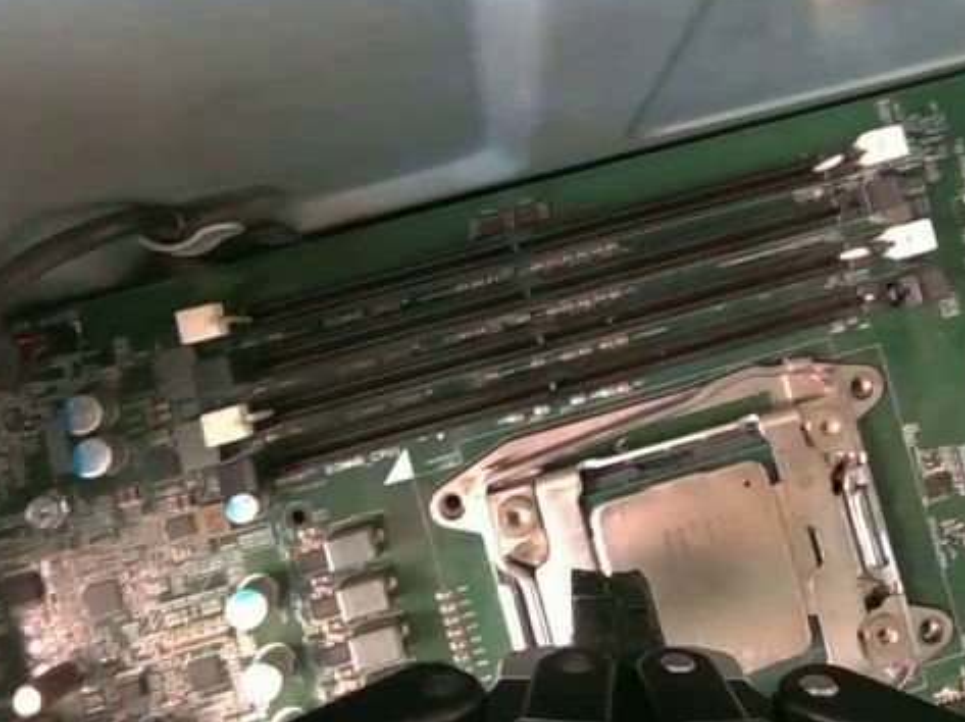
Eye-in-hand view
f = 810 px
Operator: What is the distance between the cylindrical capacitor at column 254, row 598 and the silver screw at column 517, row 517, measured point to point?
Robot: 5.5 cm
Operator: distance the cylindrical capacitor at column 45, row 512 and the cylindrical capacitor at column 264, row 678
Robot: 5.8 cm
